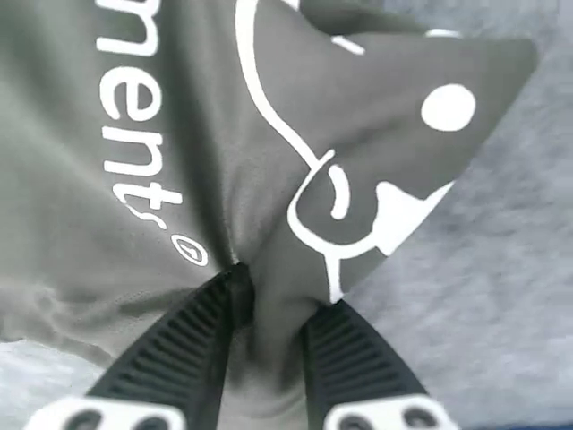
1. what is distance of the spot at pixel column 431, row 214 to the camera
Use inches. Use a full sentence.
The spot at pixel column 431, row 214 is at a depth of 5.3 inches.
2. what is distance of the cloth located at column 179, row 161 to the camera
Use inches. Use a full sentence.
The cloth located at column 179, row 161 is at a depth of 4.9 inches.
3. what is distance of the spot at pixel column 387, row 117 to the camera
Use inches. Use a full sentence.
The spot at pixel column 387, row 117 is at a depth of 4.3 inches.
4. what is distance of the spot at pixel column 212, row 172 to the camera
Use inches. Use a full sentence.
The spot at pixel column 212, row 172 is at a depth of 4.9 inches.
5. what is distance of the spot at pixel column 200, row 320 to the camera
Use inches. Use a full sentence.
The spot at pixel column 200, row 320 is at a depth of 4.1 inches.
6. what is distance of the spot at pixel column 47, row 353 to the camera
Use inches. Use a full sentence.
The spot at pixel column 47, row 353 is at a depth of 7.0 inches.
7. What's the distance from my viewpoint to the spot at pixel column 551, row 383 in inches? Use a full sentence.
The distance from the camera to the spot at pixel column 551, row 383 is 6.7 inches.
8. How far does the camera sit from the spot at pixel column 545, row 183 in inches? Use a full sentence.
From where the picture was taken, the spot at pixel column 545, row 183 is about 4.9 inches away.
